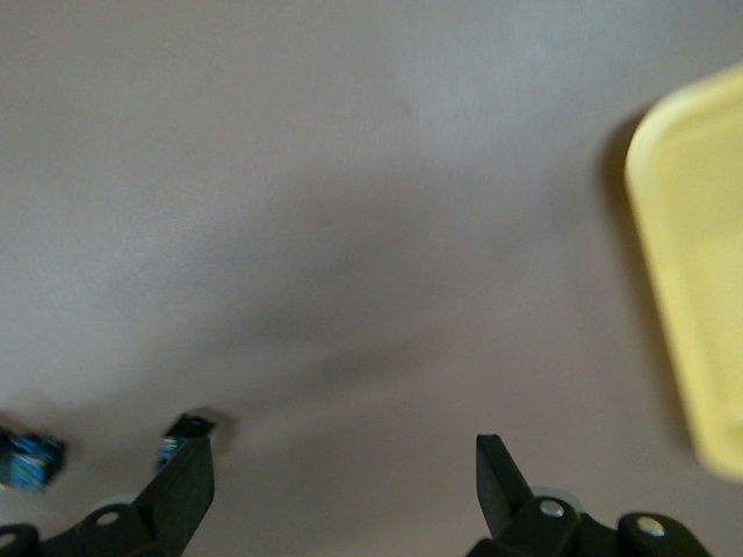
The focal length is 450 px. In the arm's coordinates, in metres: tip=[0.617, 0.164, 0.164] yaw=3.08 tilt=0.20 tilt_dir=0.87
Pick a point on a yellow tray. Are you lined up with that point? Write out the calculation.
Yellow tray: at (685, 157)
Where the gripper would land: (384, 299)
Offset right in the image: about 0.188 m
Offset up in the image: about 0.098 m
Image right, in the arm's axes = (cos(yaw), sin(yaw)) = (cos(3.08), sin(3.08)) = (-0.998, 0.062)
Image up, in the arm's axes = (-sin(yaw), cos(yaw)) = (-0.062, -0.998)
Move = offset right * image right + offset up * image up = 0.188 * (-0.998, 0.062) + 0.098 * (-0.062, -0.998) = (-0.194, -0.086) m
New position = tip + move = (0.617, 0.164) + (-0.194, -0.086) = (0.423, 0.078) m
Length of the move = sqrt((-0.194)^2 + (-0.086)^2) = 0.212 m
Lined up (within 0.02 m)? 0.212 >= 0.02, so no
